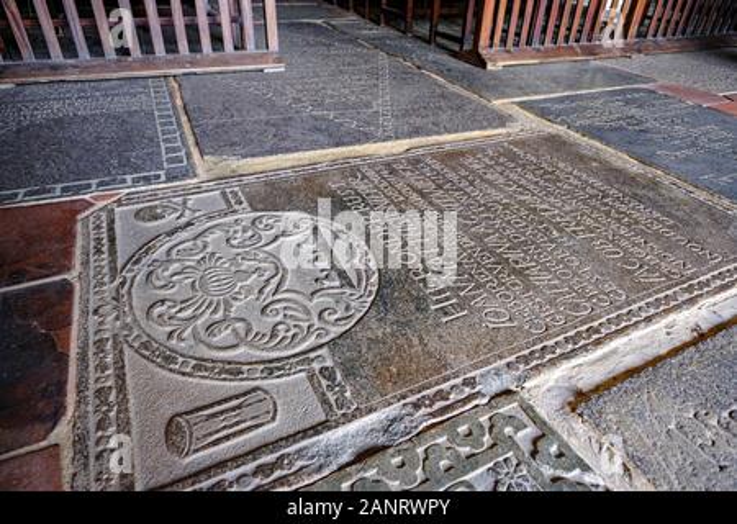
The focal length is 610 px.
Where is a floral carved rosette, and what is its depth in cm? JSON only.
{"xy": [244, 292], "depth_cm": 148.2}
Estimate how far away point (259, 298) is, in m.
1.466
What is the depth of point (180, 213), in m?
1.769
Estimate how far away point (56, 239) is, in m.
1.636
